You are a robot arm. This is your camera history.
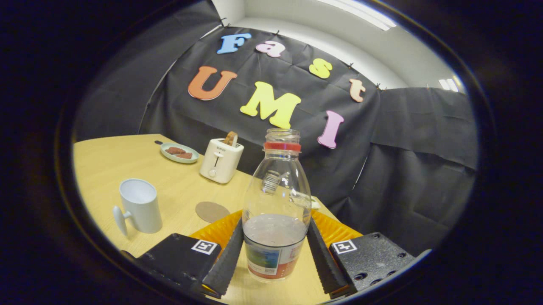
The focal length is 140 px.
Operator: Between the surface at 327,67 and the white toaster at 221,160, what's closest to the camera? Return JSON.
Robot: {"value": "white toaster at 221,160"}
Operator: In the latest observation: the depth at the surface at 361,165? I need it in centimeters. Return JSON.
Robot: {"value_cm": 101.1}
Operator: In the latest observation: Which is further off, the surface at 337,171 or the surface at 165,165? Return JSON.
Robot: {"value": "surface at 337,171"}
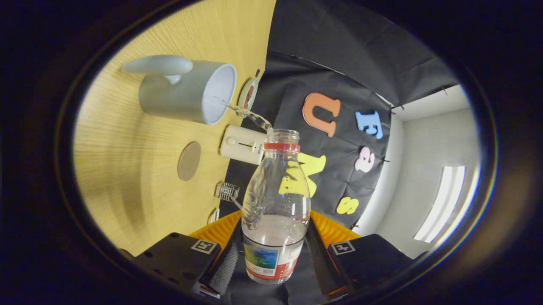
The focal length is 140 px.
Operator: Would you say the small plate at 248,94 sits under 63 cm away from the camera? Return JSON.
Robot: {"value": true}
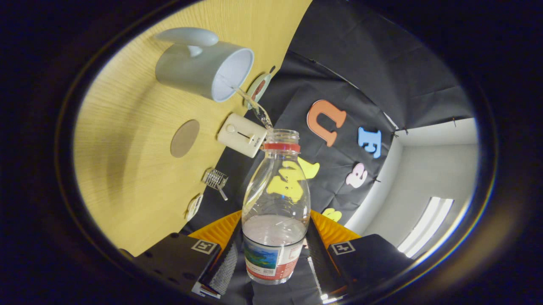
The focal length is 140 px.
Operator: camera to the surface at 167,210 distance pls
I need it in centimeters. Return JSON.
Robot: {"value_cm": 27.0}
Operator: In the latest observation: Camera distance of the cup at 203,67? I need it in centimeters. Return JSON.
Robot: {"value_cm": 7.2}
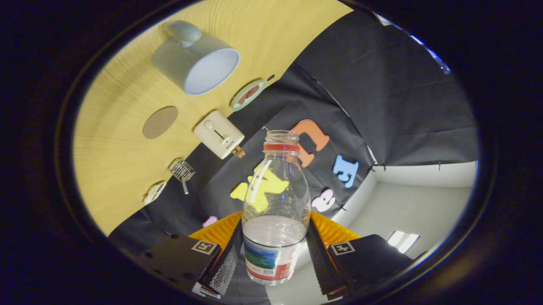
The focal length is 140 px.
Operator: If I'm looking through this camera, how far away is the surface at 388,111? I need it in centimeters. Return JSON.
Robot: {"value_cm": 68.4}
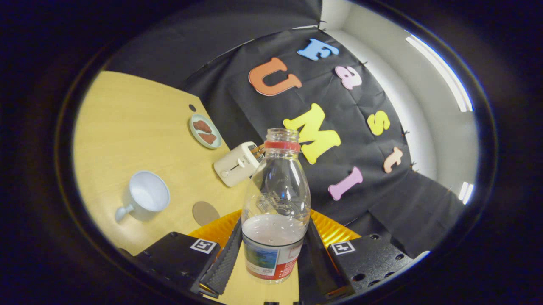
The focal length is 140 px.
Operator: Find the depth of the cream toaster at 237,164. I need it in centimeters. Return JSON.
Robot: {"value_cm": 45.2}
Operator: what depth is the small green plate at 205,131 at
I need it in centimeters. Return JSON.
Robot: {"value_cm": 54.8}
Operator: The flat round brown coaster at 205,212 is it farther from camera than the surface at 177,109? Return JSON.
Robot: {"value": false}
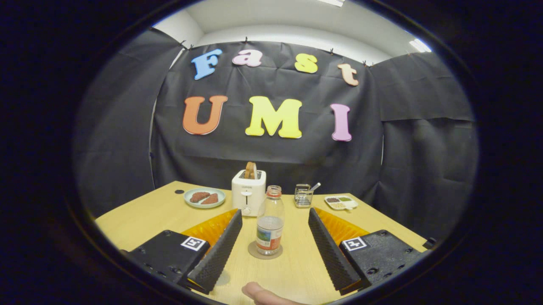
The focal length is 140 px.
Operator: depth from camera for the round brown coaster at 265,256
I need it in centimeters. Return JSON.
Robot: {"value_cm": 26.2}
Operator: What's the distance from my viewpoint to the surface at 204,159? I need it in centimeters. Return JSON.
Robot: {"value_cm": 78.6}
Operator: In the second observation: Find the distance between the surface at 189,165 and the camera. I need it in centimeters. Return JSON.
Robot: {"value_cm": 25.6}
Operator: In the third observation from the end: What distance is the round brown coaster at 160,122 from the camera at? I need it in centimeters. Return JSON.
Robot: {"value_cm": 19.1}
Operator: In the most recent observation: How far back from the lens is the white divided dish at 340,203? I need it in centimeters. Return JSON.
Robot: {"value_cm": 58.1}
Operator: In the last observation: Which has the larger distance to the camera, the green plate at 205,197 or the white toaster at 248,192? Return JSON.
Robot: {"value": "green plate"}
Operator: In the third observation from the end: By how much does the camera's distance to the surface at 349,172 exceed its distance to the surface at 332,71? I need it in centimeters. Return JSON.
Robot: {"value_cm": 50.3}
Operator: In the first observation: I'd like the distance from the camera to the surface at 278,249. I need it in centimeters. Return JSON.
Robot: {"value_cm": 8.7}
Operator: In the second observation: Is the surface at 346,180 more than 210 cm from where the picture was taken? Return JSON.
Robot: {"value": false}
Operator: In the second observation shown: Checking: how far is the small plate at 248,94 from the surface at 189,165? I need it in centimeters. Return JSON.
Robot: {"value_cm": 40.1}
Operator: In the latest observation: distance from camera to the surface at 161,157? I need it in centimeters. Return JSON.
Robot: {"value_cm": 75.7}
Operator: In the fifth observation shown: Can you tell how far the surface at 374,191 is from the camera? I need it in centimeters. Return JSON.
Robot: {"value_cm": 94.1}
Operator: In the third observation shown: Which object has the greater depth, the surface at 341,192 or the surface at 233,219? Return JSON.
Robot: {"value": "surface at 341,192"}
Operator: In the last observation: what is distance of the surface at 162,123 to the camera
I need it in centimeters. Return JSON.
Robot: {"value_cm": 73.7}
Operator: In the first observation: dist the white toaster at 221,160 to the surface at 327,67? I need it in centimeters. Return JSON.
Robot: {"value_cm": 118.4}
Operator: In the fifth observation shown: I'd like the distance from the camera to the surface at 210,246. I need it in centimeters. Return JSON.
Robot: {"value_cm": 6.0}
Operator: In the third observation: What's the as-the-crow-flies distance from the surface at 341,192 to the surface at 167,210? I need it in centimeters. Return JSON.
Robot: {"value_cm": 119.9}
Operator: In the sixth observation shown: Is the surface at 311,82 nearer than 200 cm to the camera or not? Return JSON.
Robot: {"value": true}
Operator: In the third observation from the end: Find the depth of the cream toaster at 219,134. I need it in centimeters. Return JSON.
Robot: {"value_cm": 43.8}
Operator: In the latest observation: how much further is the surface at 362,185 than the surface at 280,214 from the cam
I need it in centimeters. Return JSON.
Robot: {"value_cm": 64.5}
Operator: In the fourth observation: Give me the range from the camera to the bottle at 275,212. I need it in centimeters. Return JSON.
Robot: {"value_cm": 9.6}
